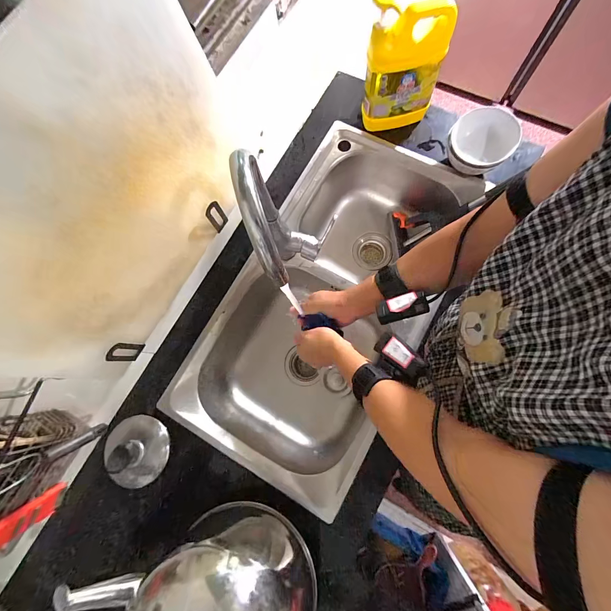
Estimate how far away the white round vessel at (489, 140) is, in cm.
60.2
